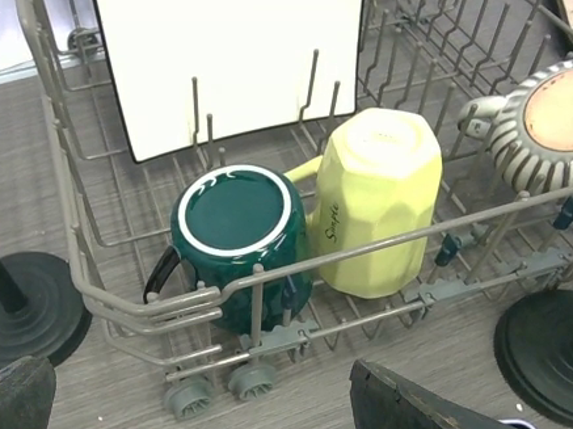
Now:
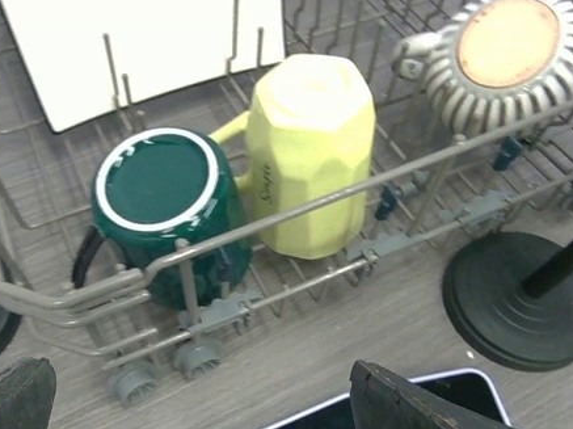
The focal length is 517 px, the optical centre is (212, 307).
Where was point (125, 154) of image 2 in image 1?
[208, 184]
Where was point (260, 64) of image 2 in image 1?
[333, 114]
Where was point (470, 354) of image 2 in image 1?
[518, 407]
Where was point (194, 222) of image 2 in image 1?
[263, 252]
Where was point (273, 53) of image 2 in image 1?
[345, 104]
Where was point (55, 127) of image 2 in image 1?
[137, 157]
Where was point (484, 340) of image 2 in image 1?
[536, 392]
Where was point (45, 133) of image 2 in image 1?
[126, 161]
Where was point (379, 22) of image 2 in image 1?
[449, 83]
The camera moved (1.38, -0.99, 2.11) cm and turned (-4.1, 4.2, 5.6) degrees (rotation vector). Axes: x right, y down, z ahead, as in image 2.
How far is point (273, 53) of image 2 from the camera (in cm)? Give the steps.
Match in image 1: (345, 104)
Lens distortion: small
With the camera's turn undone = (345, 104) rotated by (4.1, -4.2, -5.6) degrees = (286, 53)
Disparity in x = 286 - 273 = 13 px
Pixels from centre = 286 - 212 = 74 px
Depth = (focal length * move right - pixels from centre * move ahead) / disparity = (517 * 1.38 - 74 * 2.11) / 13 = (713.46 - 156.14) / 13 = 557.32 / 13 = 42.9 cm
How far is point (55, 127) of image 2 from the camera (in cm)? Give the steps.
Match in image 1: (137, 157)
Lens distortion: small
With the camera's turn undone = (137, 157) rotated by (4.1, -4.2, -5.6) degrees = (79, 124)
Disparity in x = 79 - 55 = 24 px
Pixels from centre = 79 - 212 = -133 px
Depth = (focal length * move right - pixels from centre * move ahead) / disparity = (517 * 1.38 - (-133) * 2.11) / 24 = (713.46 - (-280.63)) / 24 = 994.09 / 24 = 41.4 cm
